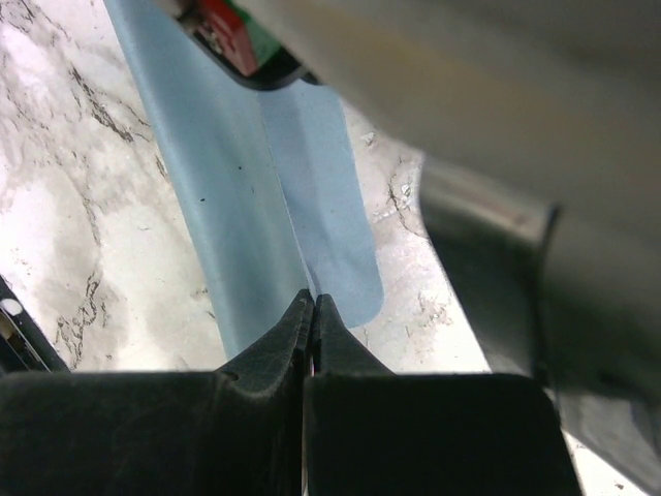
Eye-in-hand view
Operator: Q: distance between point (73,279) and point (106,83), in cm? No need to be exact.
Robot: ~7 cm
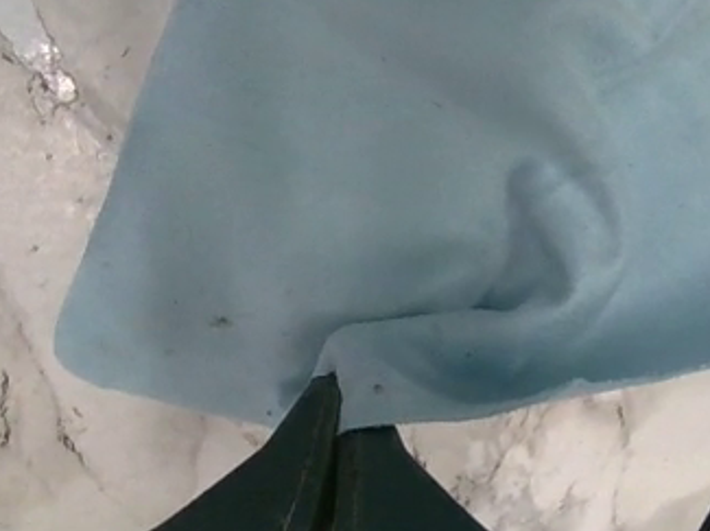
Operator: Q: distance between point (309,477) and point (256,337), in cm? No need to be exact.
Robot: ~6 cm
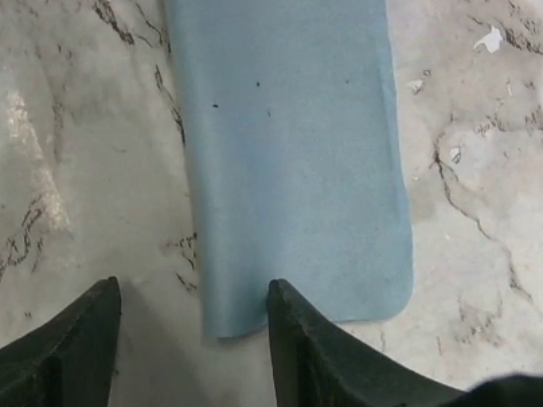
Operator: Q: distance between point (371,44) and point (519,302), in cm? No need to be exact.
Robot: ~9 cm
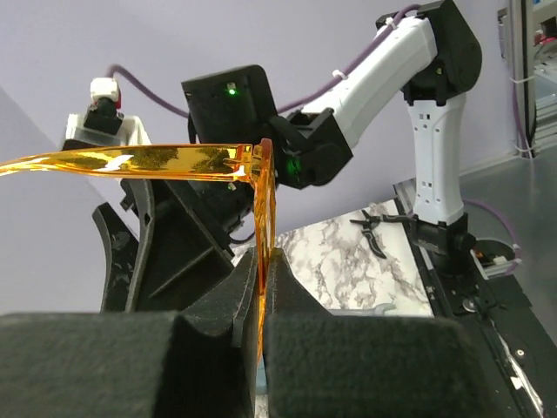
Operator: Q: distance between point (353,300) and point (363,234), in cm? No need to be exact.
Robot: ~18 cm
